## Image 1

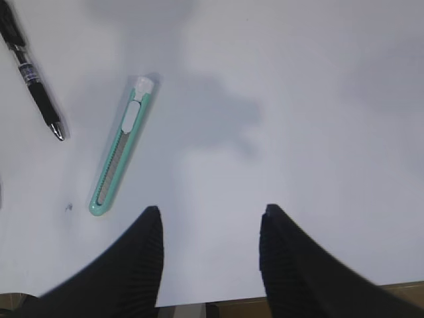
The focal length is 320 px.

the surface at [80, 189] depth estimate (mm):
294
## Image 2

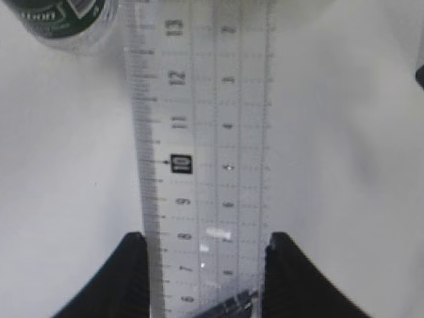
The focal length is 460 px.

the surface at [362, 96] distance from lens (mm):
305
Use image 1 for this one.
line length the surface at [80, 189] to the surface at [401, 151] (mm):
289
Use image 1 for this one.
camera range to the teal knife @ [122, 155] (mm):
285
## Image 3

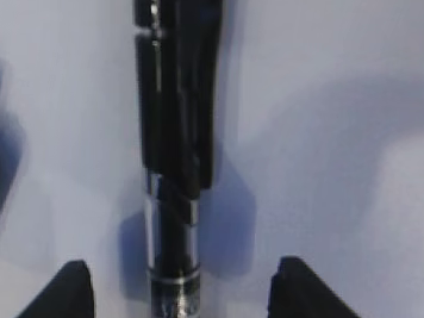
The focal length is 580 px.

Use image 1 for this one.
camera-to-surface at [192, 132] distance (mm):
293
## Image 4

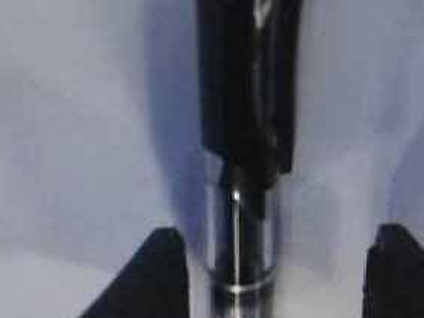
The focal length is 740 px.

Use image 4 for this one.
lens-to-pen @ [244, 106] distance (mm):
111
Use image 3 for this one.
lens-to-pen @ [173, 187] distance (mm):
113
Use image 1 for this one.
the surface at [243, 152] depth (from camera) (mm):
292
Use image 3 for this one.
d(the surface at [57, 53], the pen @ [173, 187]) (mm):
34
